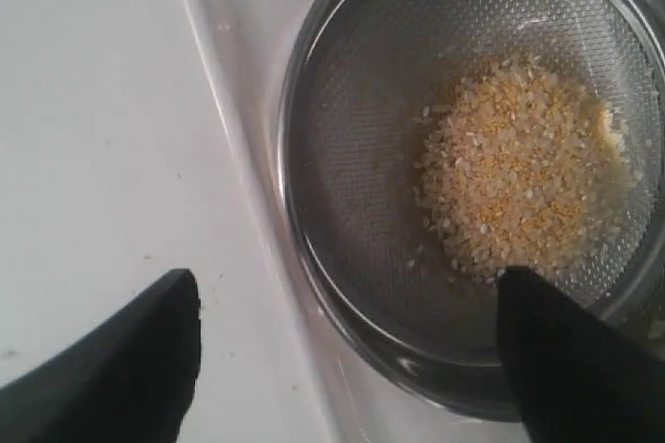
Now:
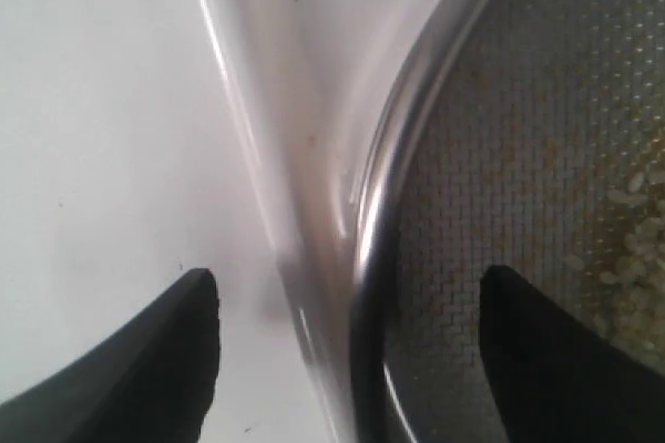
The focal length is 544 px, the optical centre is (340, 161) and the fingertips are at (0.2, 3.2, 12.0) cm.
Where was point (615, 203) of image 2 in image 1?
[417, 124]
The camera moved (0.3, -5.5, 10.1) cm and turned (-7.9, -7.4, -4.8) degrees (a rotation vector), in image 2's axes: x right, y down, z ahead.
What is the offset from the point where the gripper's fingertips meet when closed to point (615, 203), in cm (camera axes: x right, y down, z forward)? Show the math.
In image 1: (417, 124)
Lens distortion: small
Without the rotation = (417, 124) rotated by (7.9, 7.4, 4.8) degrees = (499, 55)
Parallax in y = 55 - 203 = -148 px
Pixels from centre = 55 - 161 = -106 px
Depth = (focal length · move down - pixels from centre · move ahead) / parallax = (544 · (-5.5) - (-106) · 10.1) / (-148) = (-2992 - (-1070.6)) / (-148) = -1921.4 / (-148) = 13.0 cm
Right of the camera = (x - centre x) · depth / focal length = (615 - 340) · 13.0 / 544 = 6.6 cm
Down from the camera = (y - centre y) · depth / focal length = (203 - 161) · 13.0 / 544 = 1.0 cm
From the fingertips = (right, down, depth) - fingertips = (6.6, 1.0, 13.0) - (0.2, 3.2, 12.0) = (6.4, -2.2, 1.0) cm
If I closed now, would that point be between the fingertips? no
